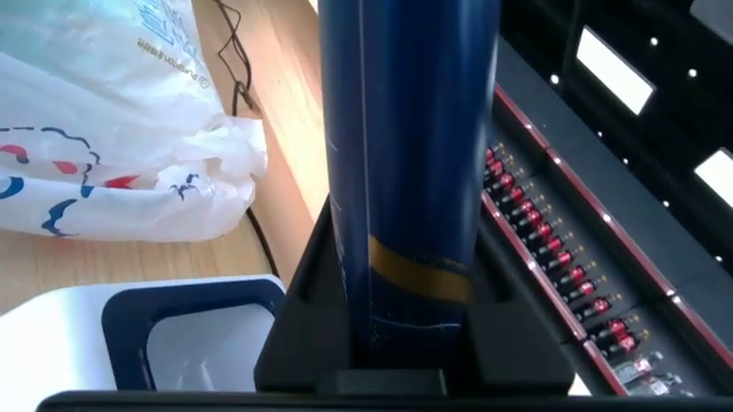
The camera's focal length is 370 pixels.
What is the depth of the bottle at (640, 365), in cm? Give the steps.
True span ~ 21.2 cm
Edges: (617, 377), (661, 355)
Apparent span = sqrt((661 - 617)**2 + (377 - 355)**2) = 49 px
Distance = focal length * true span / apparent span = 370 * 21.2 / 49 = 160.1 cm
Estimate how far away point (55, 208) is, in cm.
14.1
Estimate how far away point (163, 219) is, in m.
0.180
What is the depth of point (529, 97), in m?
2.236
